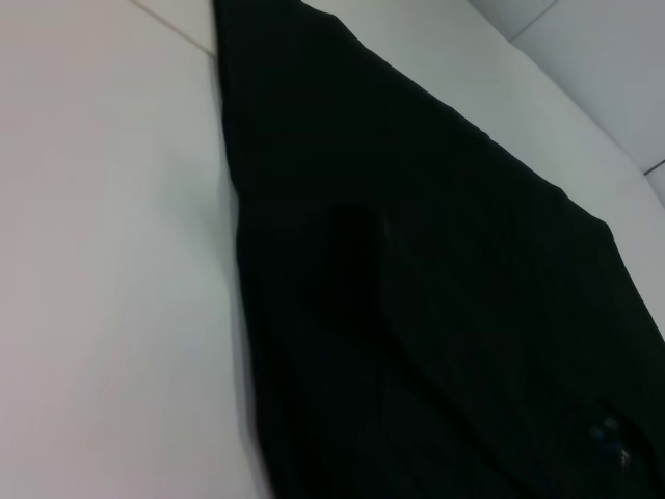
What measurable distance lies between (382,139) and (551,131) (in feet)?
1.59

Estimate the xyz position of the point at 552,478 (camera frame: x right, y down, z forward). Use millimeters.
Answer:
(114, 114, 322)

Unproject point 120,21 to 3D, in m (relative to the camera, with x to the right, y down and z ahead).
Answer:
(-0.093, -0.106, 0.291)

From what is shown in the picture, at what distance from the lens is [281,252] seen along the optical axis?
0.27 metres

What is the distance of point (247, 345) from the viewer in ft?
0.76

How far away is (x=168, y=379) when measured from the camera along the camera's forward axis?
198 mm

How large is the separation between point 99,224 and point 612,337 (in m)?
0.45

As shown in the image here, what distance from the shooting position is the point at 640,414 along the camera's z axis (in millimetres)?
470

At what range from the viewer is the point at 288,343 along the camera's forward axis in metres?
0.24

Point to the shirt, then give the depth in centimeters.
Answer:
[416, 270], 33.9 centimeters

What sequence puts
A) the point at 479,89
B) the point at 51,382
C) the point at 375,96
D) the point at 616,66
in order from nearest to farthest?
the point at 51,382 < the point at 375,96 < the point at 479,89 < the point at 616,66

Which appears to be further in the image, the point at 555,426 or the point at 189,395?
the point at 555,426

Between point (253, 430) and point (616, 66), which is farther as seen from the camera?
point (616, 66)

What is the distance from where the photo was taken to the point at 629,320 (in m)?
0.59

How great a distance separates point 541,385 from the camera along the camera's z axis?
0.38 meters

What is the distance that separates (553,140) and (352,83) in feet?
1.48

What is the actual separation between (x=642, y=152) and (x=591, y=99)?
15.5 cm

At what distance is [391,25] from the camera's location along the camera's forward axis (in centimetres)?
59.4
